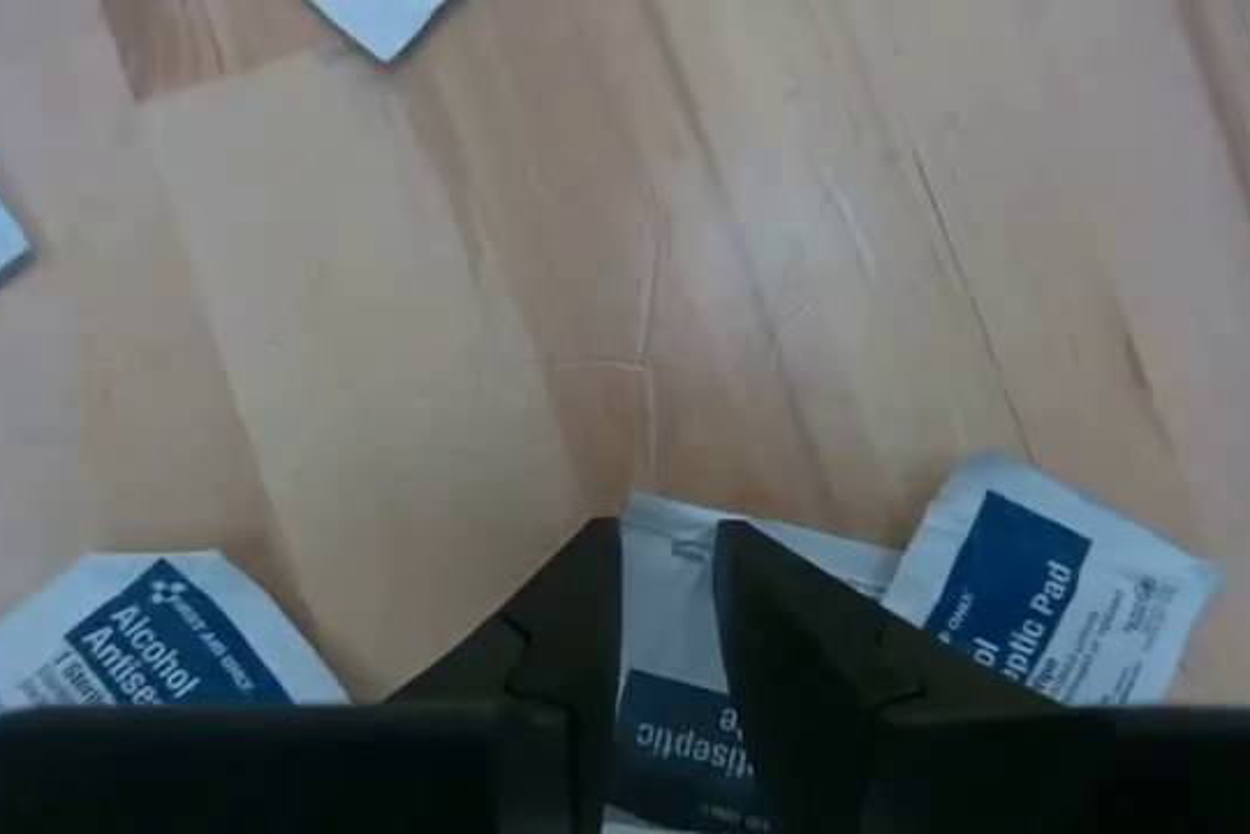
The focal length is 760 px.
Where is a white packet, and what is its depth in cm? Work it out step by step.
Location: (1042, 582)
Edges: (924, 521), (1180, 658)
Apparent size = √((1180 - 924)² + (658 - 521)²) = 290 px
Actual size ≈ 4.4 cm
Distance from the camera = focal length × actual size / apparent size = 760 × 4.4 / 290 = 11.5 cm
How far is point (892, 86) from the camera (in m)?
0.11
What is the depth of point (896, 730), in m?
0.06
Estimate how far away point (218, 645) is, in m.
0.10
